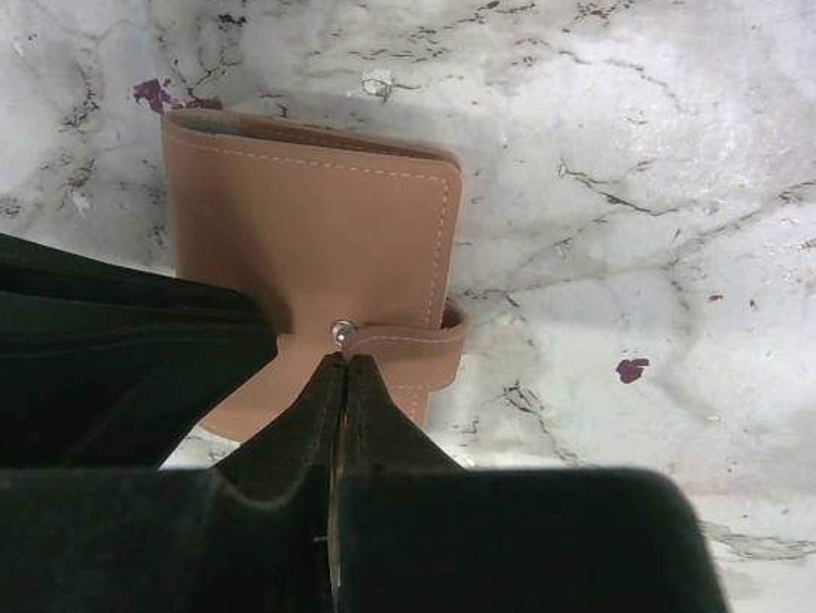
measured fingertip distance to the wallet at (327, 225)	3.7 centimetres
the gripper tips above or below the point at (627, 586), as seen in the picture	above
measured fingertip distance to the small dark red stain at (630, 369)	8.1 centimetres
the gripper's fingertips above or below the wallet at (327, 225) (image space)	below
